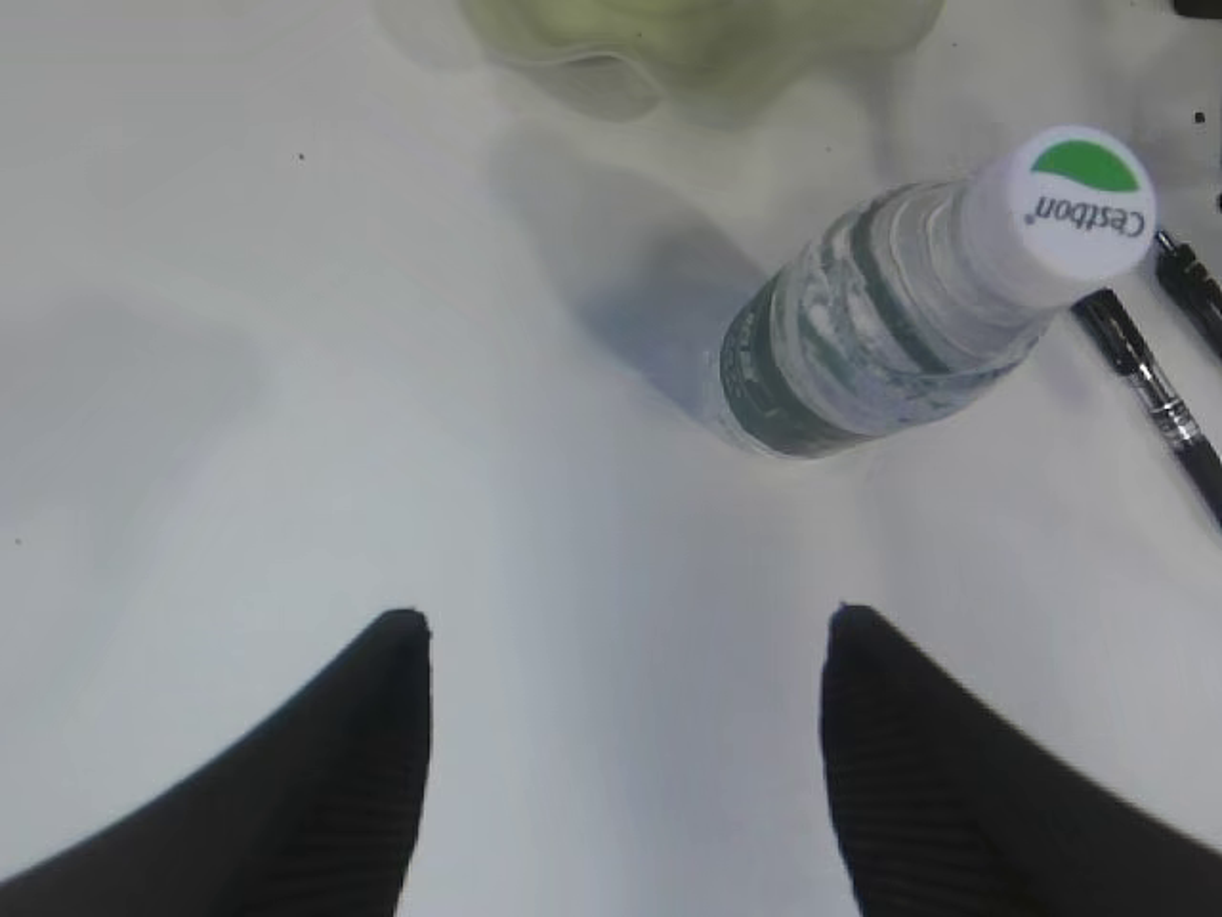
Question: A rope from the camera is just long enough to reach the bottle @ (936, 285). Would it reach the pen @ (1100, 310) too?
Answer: No

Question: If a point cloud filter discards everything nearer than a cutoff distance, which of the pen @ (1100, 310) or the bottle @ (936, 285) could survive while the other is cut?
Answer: The pen

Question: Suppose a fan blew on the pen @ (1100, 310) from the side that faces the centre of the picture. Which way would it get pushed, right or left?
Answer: Right

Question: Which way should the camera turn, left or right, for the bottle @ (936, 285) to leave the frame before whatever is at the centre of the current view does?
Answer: Left

